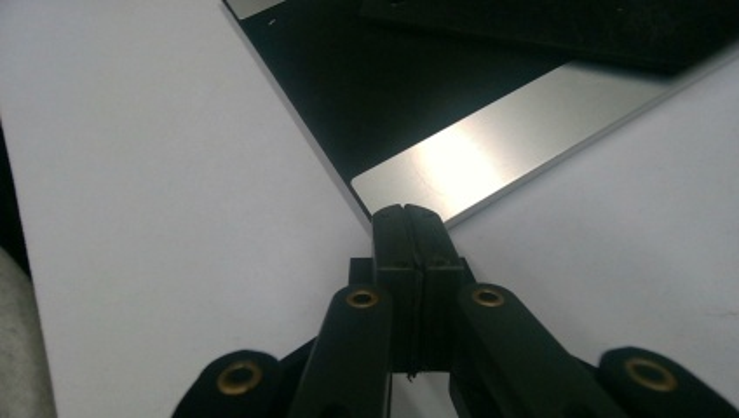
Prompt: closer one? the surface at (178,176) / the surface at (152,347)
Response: the surface at (152,347)

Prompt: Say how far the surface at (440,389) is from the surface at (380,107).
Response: 9.9 centimeters

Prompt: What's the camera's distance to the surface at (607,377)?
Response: 5.3 centimeters

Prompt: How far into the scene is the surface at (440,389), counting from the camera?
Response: 8.0 centimeters

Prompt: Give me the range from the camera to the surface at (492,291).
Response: 7.1 centimeters

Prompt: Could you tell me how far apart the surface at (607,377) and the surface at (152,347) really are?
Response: 11.2 centimeters

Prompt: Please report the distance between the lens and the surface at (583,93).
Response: 13.7 centimeters

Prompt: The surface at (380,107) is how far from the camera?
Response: 14.2 centimeters

